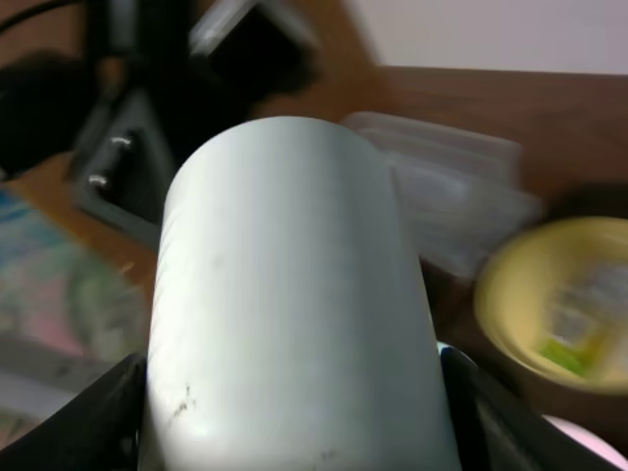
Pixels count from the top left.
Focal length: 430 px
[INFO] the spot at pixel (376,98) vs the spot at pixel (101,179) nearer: The spot at pixel (101,179)
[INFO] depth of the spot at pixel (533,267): 470 millimetres
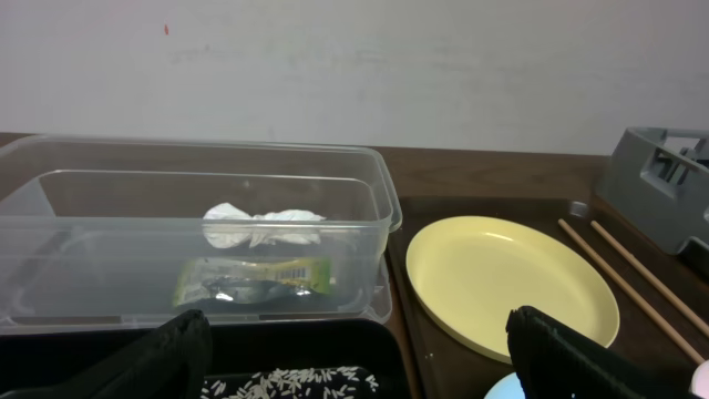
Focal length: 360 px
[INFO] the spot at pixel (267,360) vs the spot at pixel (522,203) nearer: The spot at pixel (267,360)
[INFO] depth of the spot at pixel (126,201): 360 millimetres
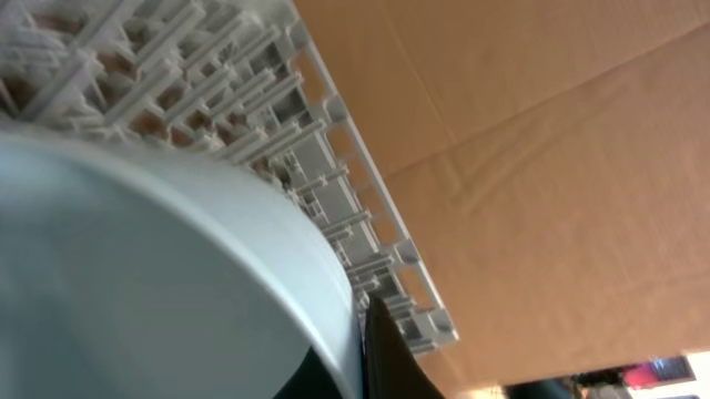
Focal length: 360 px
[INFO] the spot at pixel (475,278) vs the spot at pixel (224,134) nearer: The spot at pixel (224,134)
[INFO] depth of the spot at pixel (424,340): 439 millimetres
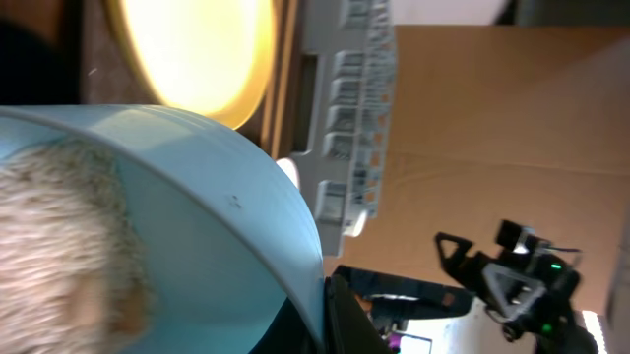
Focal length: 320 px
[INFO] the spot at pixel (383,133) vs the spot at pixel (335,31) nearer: The spot at pixel (335,31)
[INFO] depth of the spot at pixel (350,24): 457 millimetres
